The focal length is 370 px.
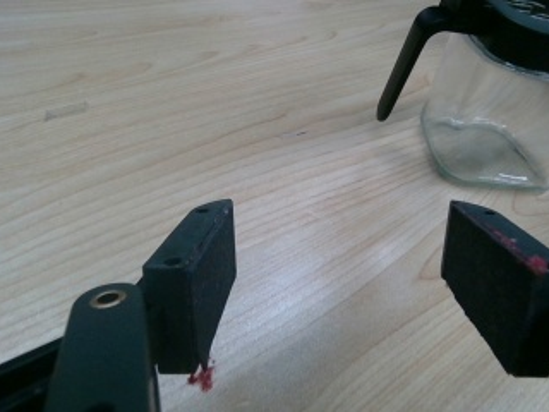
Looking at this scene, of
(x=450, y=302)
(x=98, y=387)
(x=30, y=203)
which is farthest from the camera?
(x=30, y=203)

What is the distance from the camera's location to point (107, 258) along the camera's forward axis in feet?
0.489

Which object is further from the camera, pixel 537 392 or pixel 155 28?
pixel 155 28

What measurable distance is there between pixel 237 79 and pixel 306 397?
8.06 inches

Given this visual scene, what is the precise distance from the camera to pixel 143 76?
0.249 m

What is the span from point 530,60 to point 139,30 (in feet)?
0.896

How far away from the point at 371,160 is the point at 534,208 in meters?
0.089

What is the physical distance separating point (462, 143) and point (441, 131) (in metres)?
0.015

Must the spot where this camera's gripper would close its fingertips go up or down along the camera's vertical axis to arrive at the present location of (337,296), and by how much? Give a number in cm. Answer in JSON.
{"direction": "down", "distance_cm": 2.7}

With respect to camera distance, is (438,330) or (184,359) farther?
(438,330)

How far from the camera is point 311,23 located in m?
0.341

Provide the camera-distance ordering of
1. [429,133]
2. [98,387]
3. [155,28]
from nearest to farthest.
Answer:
[98,387], [429,133], [155,28]

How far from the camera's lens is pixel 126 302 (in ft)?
0.214

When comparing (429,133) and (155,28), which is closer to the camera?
(429,133)

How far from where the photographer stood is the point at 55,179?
177 millimetres

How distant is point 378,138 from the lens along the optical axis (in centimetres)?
22.0

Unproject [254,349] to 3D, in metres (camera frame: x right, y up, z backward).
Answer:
(-0.006, -0.048, -0.126)

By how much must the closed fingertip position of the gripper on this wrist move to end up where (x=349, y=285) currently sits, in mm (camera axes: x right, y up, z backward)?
(11, -24, -34)

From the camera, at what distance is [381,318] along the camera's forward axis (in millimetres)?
137

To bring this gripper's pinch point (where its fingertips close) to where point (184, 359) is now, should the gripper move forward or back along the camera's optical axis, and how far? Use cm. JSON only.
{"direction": "back", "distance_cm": 4.1}

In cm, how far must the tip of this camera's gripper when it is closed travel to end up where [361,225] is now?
6.0

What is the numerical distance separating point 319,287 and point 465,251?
0.222 ft

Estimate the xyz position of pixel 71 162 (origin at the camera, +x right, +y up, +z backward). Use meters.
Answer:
(-0.097, 0.021, -0.186)

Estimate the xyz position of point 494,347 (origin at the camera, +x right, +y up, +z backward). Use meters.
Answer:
(0.046, -0.030, -0.074)

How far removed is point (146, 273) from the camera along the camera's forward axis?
69 mm

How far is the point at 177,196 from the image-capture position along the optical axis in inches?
6.87

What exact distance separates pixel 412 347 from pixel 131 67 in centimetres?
23.8
